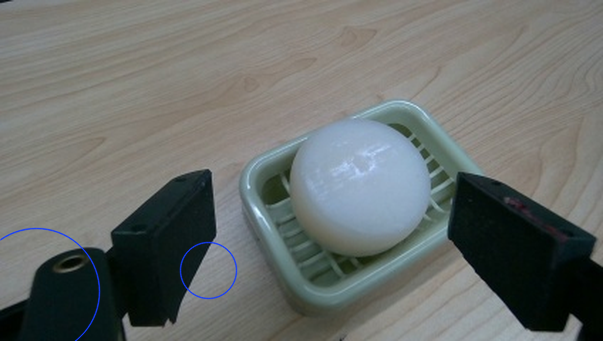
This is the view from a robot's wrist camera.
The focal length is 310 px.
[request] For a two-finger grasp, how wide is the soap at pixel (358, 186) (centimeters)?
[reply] The real-world width of the soap at pixel (358, 186) is close to 6.4 centimetres.
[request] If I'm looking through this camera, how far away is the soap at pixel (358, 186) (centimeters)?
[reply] Along the camera's viewing axis, the soap at pixel (358, 186) is 13.5 centimetres out.
